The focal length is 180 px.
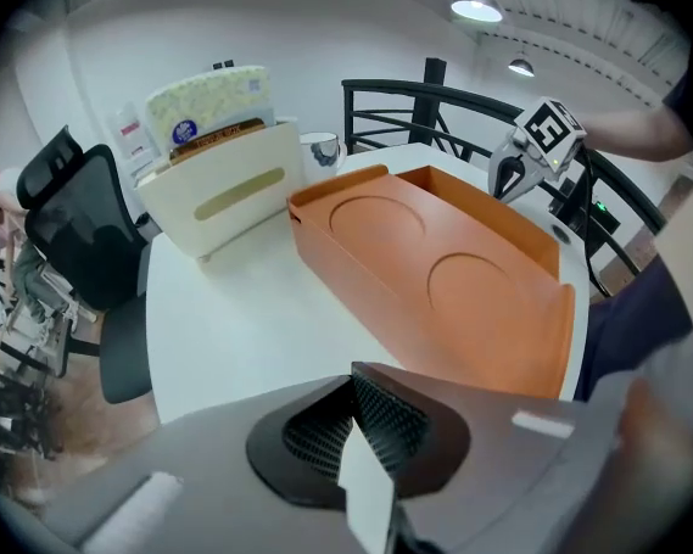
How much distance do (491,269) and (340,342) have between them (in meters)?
0.134

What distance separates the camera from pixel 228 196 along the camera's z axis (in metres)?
0.172

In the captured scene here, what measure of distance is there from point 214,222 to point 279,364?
169 mm

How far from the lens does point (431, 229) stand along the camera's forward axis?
14.2 centimetres

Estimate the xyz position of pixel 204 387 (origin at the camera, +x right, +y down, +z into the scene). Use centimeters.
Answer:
(-12.3, 9.6, 12.1)

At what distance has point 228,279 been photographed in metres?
0.186

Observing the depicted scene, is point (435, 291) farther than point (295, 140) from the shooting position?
No

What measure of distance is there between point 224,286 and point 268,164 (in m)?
0.148

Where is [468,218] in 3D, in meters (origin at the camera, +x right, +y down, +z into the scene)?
(0.119, -0.057, 0.157)

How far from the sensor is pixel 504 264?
0.400 ft

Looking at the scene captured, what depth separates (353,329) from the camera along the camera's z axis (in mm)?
157

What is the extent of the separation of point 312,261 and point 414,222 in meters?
0.101

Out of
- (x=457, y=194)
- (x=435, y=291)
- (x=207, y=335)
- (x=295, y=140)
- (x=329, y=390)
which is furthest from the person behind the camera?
(x=457, y=194)

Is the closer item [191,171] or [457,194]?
[191,171]

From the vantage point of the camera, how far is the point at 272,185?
205 mm

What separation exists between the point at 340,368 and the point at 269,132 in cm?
24.3

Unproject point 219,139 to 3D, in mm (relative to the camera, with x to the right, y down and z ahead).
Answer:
(-124, -137, 134)

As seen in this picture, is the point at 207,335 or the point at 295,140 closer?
the point at 207,335

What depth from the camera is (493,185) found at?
24.7cm

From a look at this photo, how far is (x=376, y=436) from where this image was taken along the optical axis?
0.266 feet

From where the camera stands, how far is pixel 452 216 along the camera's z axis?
0.157m

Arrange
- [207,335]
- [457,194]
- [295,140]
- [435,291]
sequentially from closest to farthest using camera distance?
[435,291] → [207,335] → [295,140] → [457,194]

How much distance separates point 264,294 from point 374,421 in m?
0.149
